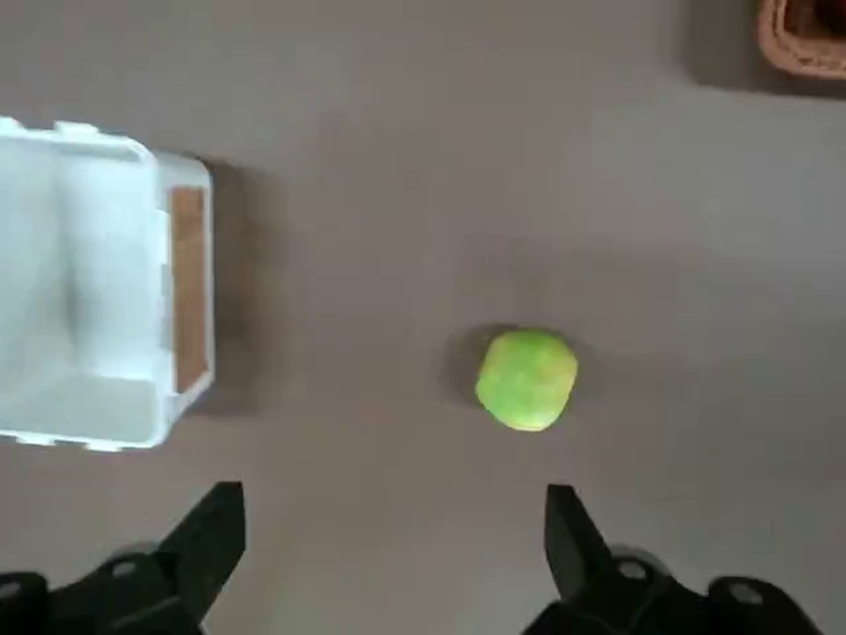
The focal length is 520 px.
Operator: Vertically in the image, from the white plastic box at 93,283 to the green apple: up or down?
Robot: down
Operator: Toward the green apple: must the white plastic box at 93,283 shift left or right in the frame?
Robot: right
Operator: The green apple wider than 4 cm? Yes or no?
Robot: Yes.
